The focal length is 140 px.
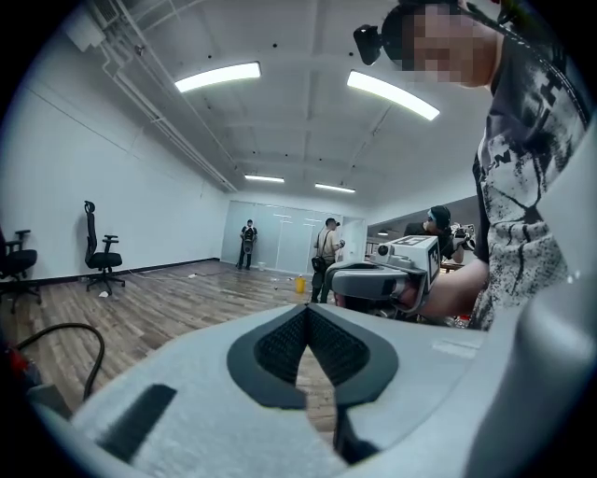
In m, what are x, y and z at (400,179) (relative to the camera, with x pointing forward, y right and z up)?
(3.360, 2.777, 1.614)

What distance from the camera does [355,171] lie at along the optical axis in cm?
417.8

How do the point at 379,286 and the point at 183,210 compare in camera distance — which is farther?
the point at 183,210

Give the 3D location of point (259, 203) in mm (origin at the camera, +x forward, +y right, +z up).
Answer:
(4991, -1571, 1204)

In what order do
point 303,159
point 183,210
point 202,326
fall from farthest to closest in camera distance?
point 303,159 → point 183,210 → point 202,326

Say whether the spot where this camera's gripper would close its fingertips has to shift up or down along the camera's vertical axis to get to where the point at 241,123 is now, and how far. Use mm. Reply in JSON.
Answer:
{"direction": "up", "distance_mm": 2743}

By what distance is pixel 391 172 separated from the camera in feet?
12.38

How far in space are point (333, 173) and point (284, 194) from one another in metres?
1.92

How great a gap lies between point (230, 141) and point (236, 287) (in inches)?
154.65

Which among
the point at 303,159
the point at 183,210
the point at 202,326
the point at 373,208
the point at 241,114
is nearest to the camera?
the point at 202,326

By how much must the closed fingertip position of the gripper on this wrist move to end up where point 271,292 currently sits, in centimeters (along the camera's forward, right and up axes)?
(261.5, -63.1, -109.2)

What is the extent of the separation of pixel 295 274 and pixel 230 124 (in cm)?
469.7

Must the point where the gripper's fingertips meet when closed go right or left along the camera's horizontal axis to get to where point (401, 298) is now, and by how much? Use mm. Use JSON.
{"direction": "right", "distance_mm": 128}

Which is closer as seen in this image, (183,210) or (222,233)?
(183,210)

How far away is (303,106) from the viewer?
86.42 inches

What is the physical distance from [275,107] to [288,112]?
0.29 metres

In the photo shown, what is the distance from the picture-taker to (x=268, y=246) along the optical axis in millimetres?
4869

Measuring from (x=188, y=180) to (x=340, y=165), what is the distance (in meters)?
4.42

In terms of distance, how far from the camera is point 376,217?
4.62m

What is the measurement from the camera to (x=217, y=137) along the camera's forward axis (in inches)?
114.85

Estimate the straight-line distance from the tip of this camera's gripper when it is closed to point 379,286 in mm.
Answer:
89

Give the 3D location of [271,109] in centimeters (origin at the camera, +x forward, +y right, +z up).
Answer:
(233.4, -64.3, 267.5)

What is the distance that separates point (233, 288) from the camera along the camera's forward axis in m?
2.53

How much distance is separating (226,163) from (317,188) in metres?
3.28

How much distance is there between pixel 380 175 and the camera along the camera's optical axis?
164.41 inches

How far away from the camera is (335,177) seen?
4.66m

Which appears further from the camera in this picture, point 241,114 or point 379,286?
point 241,114
